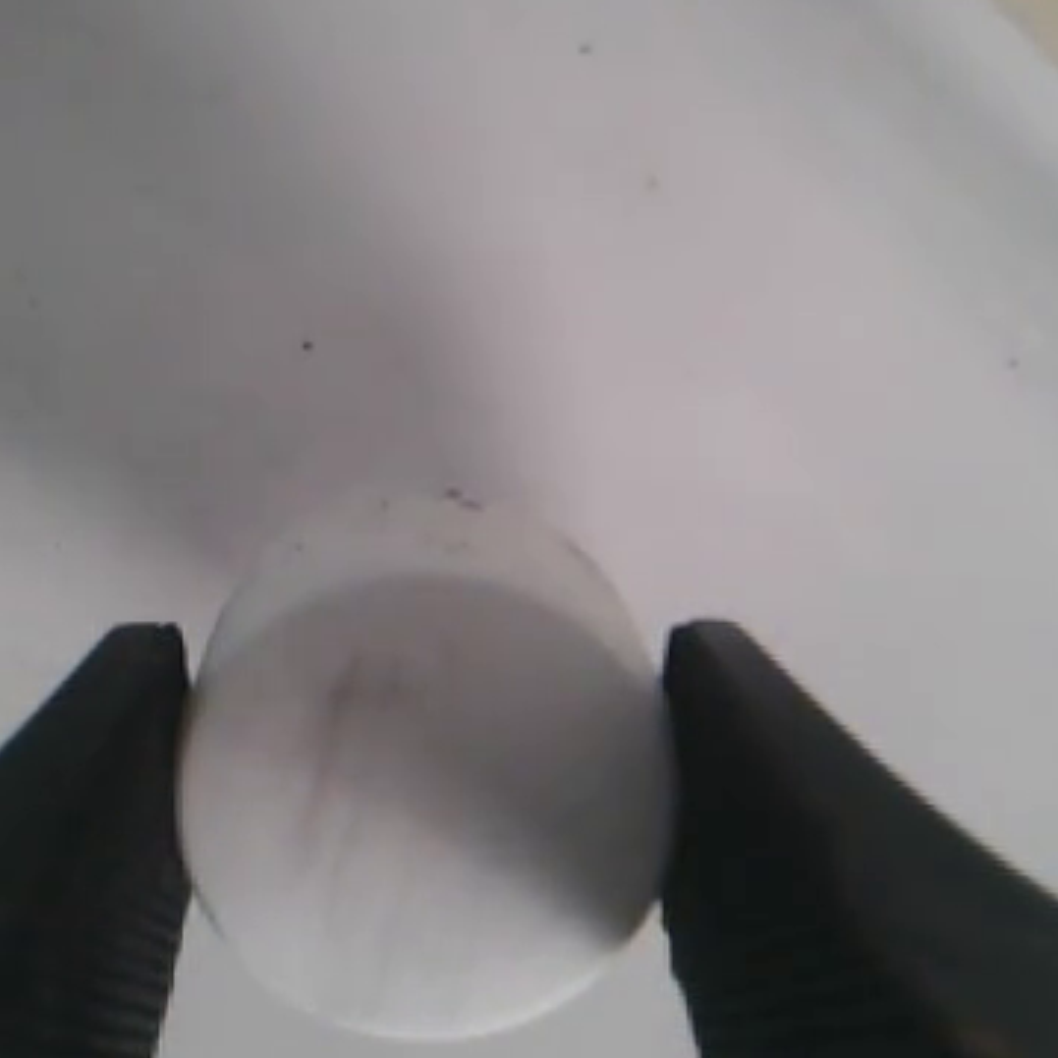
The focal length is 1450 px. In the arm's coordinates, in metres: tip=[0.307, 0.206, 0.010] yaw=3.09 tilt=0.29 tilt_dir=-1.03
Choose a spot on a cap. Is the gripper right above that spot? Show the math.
Cap: at (422, 811)
Where the gripper would land: (430, 738)
Offset right in the image ≈ 0.002 m
Offset up in the image ≈ 0.005 m, after correcting for the viewing angle (in raw pixels, the point is below the landing spot)
Image right, in the arm's axes = (cos(yaw), sin(yaw)) = (cos(3.09), sin(3.09)) = (-0.999, 0.052)
Image up, in the arm's axes = (-sin(yaw), cos(yaw)) = (-0.052, -0.999)
Move = offset right × image right + offset up × image up = 0.002 × (-0.999, 0.052) + 0.005 × (-0.052, -0.999) = (-0.002, -0.005) m
New position = tip + move = (0.307, 0.206) + (-0.002, -0.005) = (0.305, 0.201) m
Distance to move = √((-0.002)² + (-0.005)²) = 0.005 m
Lined up (within 0.02 m)? 0.005 < 0.02, so yes
